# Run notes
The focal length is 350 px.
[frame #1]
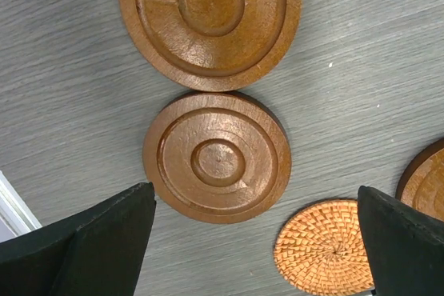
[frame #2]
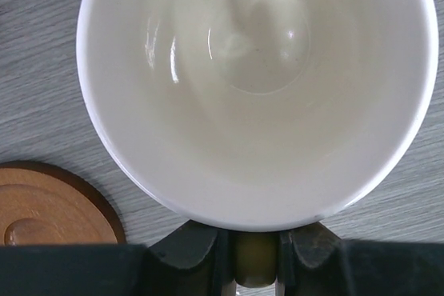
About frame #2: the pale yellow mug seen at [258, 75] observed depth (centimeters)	17.4
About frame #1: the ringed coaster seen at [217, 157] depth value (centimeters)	25.5
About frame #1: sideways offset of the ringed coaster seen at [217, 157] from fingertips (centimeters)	left by 2.9
